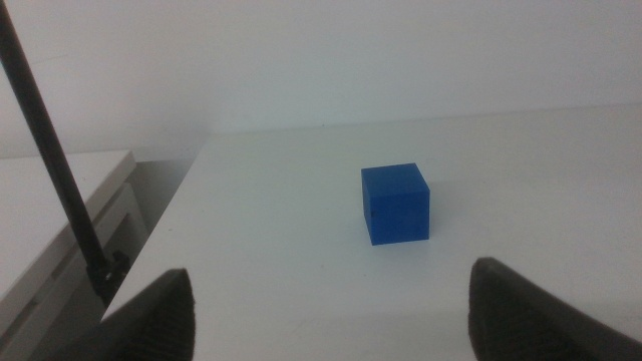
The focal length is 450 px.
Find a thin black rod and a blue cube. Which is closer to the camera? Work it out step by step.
Thin black rod: at (49, 150), depth ≈ 43.6 cm
Blue cube: at (396, 205), depth ≈ 37.8 cm
Depths: 37.8 < 43.6
Closer: blue cube
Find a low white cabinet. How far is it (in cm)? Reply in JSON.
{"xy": [60, 211], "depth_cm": 51.3}
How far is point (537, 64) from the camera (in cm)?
58.6
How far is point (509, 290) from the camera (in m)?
0.096
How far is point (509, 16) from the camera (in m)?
0.560
